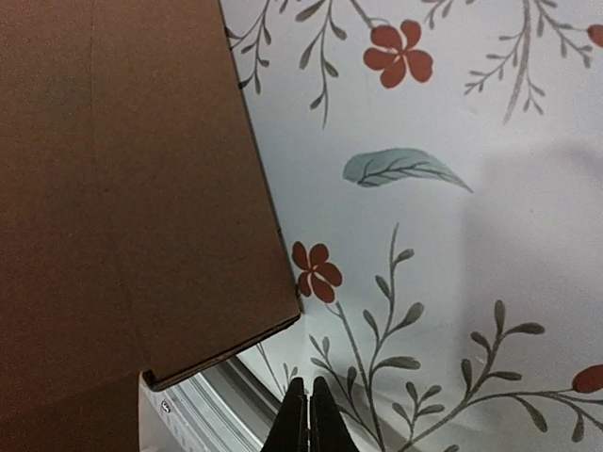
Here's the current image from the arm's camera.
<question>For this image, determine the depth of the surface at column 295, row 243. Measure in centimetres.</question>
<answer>9.6 centimetres</answer>
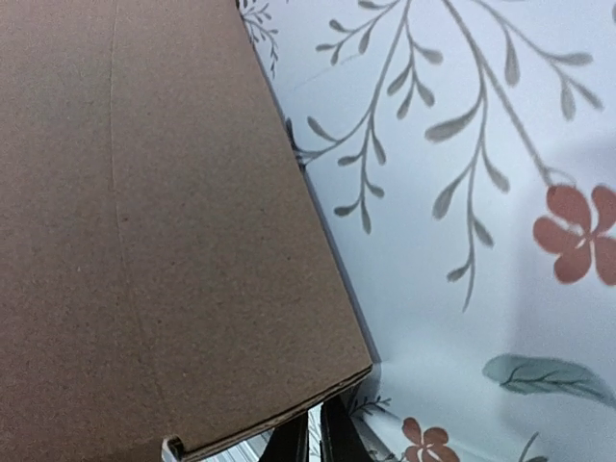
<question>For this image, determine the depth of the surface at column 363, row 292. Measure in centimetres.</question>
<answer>8.1 centimetres</answer>
